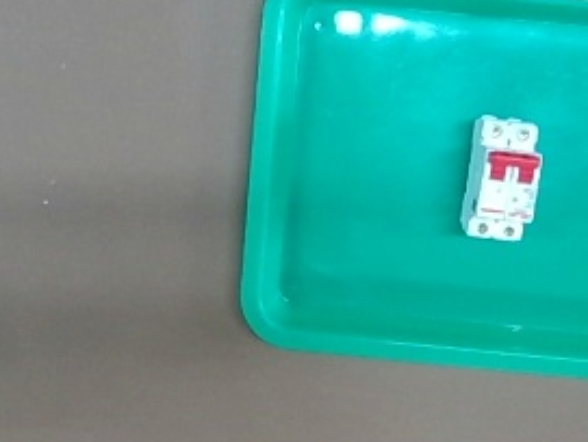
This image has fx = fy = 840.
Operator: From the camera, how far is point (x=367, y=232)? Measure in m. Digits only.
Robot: 0.596
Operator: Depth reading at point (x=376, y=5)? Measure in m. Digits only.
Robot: 0.567
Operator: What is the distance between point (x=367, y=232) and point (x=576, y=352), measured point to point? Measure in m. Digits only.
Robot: 0.167
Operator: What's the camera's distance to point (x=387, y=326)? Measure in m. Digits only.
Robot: 0.595
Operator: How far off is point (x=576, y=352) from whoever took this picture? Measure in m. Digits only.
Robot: 0.580
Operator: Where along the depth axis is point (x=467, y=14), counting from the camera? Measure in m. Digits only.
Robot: 0.563
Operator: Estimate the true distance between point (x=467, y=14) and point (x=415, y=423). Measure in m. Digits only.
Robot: 0.296
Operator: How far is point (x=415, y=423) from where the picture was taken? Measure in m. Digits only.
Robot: 0.617
